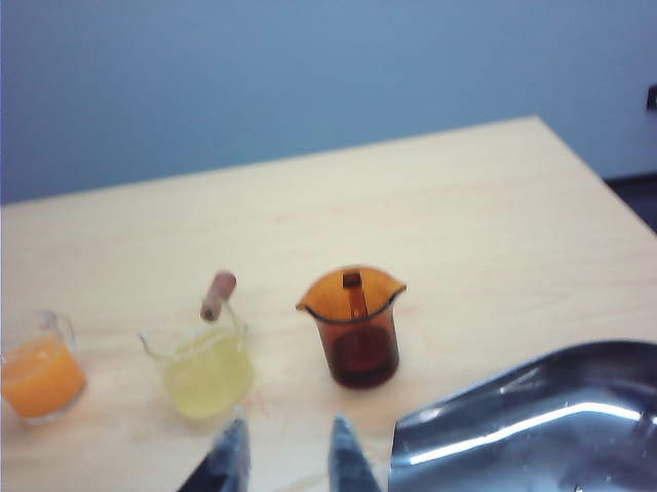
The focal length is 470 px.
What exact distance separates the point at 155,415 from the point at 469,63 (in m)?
1.630

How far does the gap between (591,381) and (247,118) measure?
1649mm

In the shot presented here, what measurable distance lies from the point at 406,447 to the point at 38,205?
2.407 ft

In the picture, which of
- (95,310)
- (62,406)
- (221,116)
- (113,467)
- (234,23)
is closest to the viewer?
(113,467)

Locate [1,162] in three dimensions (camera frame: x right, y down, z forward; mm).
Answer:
(-1360, -336, 1911)

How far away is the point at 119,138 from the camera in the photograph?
1.806 metres

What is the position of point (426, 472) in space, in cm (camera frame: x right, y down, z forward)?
(4.7, 11.7, 24.0)

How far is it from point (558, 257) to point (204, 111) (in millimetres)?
1578

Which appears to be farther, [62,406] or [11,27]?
[11,27]

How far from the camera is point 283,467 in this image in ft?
0.891

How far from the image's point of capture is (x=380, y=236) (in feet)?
1.539

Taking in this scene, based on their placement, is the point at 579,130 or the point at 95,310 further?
the point at 579,130

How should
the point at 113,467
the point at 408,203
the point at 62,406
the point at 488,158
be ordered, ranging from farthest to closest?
the point at 488,158
the point at 408,203
the point at 62,406
the point at 113,467

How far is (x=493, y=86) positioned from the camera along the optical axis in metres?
1.690

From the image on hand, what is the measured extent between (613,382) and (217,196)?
519mm

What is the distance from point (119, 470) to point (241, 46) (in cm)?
155.1

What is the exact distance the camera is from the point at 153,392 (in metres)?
0.346

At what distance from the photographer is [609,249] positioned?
382 millimetres

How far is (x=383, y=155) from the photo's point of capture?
648 millimetres

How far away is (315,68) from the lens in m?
1.632

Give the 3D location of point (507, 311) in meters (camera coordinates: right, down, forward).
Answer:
(0.128, 0.049, 0.345)

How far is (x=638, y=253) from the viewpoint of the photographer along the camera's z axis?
37.1 centimetres

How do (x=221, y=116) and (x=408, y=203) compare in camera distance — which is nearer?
(x=408, y=203)
